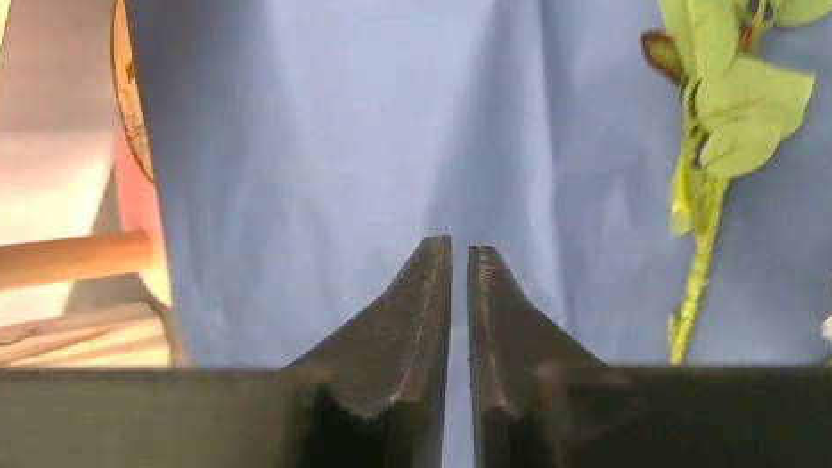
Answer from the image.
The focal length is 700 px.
if the hand moves 20 cm straight ahead, does it still fall short of the sheet at pixel (x=414, y=130)
Reply YES or NO.
NO
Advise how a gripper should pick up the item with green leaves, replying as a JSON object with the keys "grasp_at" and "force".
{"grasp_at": "the bare lower part of the stem", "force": "gentle"}
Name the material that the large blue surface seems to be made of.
Fabric or cloth
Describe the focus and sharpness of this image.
The image is rather soft and blurry, with little fine detail.
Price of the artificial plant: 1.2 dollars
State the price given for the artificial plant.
The artificial plant is priced at 1.2 dollars.
